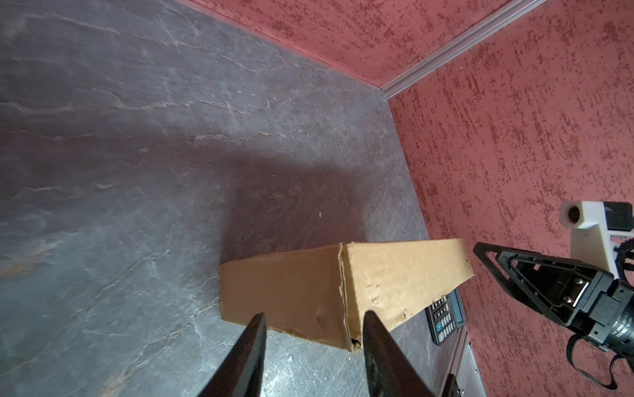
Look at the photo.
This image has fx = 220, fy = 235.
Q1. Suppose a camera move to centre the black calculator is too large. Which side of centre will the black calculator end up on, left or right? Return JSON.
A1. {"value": "left"}

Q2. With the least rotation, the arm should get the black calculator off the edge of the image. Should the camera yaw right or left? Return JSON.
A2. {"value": "left"}

